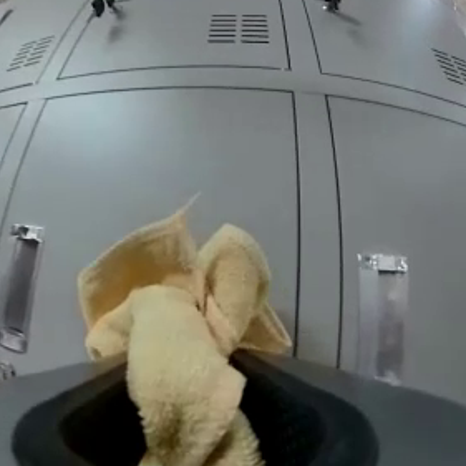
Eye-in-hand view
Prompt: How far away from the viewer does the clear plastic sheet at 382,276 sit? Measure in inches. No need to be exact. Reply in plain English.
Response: I'd estimate 6 inches.

